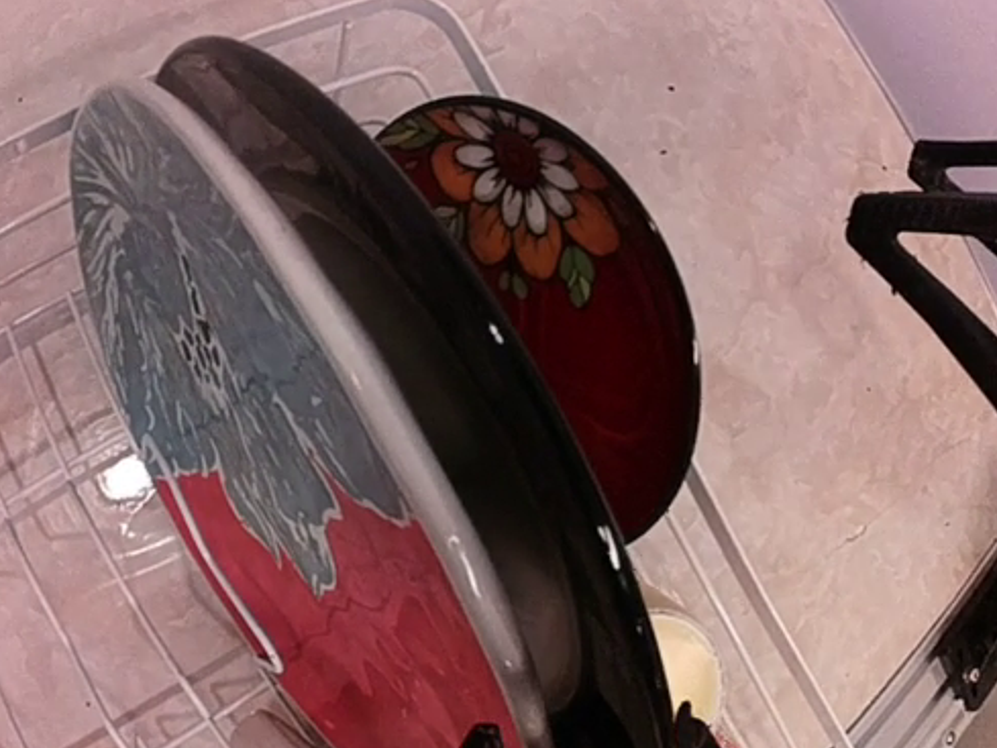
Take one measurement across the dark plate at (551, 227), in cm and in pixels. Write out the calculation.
True size: about 12.4 cm
Opposite edges: (463, 97), (689, 460)
Size in pixels = sqrt((689 - 463)^2 + (460 - 97)^2) = 428 px
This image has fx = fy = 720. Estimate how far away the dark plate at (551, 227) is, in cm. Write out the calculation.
Depth = focal length * true size / size in pixels = 720 * 12.4 / 428 = 20.9 cm
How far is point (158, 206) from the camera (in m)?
0.147
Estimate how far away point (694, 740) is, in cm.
8.3
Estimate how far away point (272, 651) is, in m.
0.239
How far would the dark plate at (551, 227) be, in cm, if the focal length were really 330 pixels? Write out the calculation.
Depth = focal length * true size / size in pixels = 330 * 12.4 / 428 = 9.6 cm
